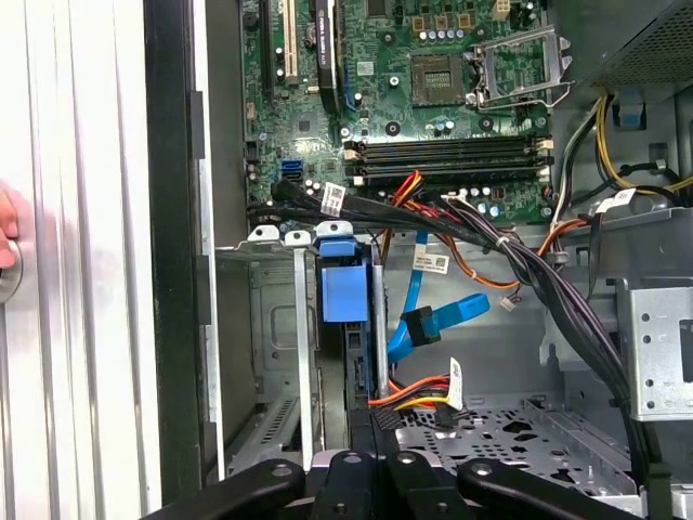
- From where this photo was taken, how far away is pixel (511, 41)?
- ~33.3 cm
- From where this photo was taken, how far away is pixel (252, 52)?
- ~35.2 cm
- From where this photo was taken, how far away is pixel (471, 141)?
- ~33.6 cm
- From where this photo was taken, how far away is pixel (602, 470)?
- ~22.9 cm
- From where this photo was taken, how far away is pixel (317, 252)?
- ~21.5 cm
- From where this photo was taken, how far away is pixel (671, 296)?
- ~19.5 cm
